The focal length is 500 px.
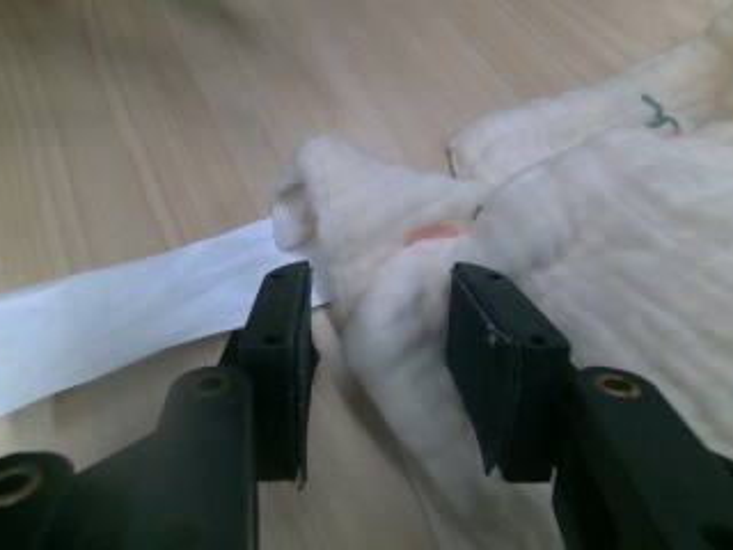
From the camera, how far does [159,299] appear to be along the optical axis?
12.2 centimetres

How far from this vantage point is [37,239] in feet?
0.432

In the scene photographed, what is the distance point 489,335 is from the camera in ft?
0.247

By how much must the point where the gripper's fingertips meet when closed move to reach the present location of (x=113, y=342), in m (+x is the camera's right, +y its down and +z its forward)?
(-0.064, 0.010, 0.005)

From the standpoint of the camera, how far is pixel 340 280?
0.314 ft

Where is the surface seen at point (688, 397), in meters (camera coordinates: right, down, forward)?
(0.061, 0.023, 0.098)

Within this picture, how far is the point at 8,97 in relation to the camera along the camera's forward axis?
0.156 m

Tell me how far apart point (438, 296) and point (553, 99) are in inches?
3.29

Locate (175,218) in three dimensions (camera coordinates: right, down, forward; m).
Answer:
(-0.052, -0.015, 0.133)

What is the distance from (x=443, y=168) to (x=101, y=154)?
3.94 inches

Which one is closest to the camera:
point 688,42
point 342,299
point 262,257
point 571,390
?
point 571,390

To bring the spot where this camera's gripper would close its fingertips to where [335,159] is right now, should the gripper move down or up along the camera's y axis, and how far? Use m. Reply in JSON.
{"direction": "up", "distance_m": 0.031}

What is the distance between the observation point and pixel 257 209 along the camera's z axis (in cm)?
13.3

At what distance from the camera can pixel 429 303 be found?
93mm

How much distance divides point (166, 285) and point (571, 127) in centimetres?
11.2

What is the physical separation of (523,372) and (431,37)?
0.126 meters

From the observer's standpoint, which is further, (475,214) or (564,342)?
(475,214)

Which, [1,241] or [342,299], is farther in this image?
[1,241]

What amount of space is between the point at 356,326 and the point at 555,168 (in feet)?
0.186

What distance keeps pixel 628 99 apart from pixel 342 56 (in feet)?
0.277

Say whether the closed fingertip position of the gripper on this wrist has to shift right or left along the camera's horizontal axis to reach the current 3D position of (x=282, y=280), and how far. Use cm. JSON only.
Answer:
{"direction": "left", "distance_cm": 1.8}

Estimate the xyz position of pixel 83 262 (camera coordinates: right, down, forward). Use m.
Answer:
(-0.075, -0.003, 0.128)

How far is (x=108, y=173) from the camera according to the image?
0.463 feet

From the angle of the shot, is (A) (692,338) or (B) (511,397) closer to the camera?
(B) (511,397)

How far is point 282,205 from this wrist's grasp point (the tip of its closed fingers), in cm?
4.0

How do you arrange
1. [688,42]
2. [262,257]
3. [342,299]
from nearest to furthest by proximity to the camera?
[342,299]
[262,257]
[688,42]

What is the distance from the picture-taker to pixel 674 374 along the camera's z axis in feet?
0.314
